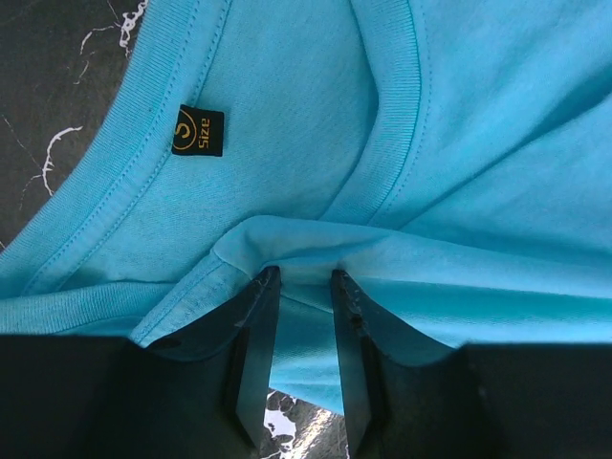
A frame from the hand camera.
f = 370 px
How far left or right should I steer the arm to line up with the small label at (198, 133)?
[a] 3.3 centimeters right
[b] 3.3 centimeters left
b

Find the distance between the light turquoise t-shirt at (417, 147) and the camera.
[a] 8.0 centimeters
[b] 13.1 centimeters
b

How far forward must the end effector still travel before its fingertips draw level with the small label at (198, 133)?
1.9 centimeters

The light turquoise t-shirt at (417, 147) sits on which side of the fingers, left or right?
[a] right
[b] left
a

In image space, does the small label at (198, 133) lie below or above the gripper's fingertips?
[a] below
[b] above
b

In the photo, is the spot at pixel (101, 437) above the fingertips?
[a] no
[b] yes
a

